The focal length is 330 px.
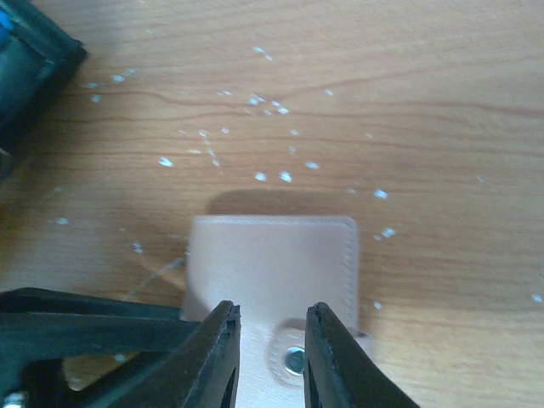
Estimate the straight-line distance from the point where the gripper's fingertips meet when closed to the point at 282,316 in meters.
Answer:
0.043

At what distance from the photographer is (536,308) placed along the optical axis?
13.6 centimetres

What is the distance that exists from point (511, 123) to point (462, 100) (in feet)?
0.075

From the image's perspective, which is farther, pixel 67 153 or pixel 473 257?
pixel 67 153

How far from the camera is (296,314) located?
0.136 metres

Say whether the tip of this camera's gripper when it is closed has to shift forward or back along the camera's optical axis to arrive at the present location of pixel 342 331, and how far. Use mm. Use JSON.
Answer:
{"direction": "back", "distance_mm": 24}

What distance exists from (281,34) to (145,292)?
0.493 feet

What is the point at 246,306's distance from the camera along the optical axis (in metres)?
0.139

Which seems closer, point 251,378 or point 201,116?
point 251,378

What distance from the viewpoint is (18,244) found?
0.608 feet

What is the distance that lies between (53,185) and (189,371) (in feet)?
0.570

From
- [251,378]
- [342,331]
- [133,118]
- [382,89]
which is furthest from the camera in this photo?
[133,118]

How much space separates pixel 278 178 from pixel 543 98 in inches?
4.84

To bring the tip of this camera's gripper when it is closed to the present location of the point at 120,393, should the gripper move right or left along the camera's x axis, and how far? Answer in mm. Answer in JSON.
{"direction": "left", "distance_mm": 61}

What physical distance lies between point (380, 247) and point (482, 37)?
10.9 cm

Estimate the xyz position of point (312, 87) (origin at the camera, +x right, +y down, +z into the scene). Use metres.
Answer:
(0.020, -0.058, 0.166)

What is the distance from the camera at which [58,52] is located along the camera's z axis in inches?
6.13

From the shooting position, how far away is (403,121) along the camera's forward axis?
155mm

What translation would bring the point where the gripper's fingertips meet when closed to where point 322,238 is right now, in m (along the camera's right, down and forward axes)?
(0.020, -0.018, 0.044)

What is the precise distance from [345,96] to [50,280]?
0.183 m

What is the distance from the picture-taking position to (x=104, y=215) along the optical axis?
178 mm

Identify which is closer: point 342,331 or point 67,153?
point 342,331

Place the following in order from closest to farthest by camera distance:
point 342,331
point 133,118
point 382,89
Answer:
point 342,331
point 382,89
point 133,118

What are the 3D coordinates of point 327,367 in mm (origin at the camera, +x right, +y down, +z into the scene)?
(11, 31, 63)

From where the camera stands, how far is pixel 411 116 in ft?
0.509

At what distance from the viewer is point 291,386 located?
0.425ft

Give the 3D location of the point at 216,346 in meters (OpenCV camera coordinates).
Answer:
(-0.011, 0.028, 0.065)
